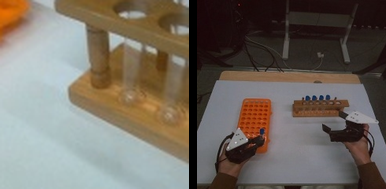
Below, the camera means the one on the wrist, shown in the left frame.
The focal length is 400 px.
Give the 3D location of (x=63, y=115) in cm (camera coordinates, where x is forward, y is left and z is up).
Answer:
(28.8, 2.1, -1.5)

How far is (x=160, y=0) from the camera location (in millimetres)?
225

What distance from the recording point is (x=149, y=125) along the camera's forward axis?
25.4 centimetres

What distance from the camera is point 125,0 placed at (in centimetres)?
23.3

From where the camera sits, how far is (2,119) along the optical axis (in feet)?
0.951

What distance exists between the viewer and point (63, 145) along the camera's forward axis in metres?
0.267

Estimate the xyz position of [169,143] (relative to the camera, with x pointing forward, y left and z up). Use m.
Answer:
(0.248, -0.046, -0.030)

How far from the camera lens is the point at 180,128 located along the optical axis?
24.9 centimetres

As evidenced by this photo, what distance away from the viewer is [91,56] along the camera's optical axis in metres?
0.266

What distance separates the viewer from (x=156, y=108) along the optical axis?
264 millimetres

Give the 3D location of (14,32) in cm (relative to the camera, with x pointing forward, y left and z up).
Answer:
(37.3, 7.4, 5.8)

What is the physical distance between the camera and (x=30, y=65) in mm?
333
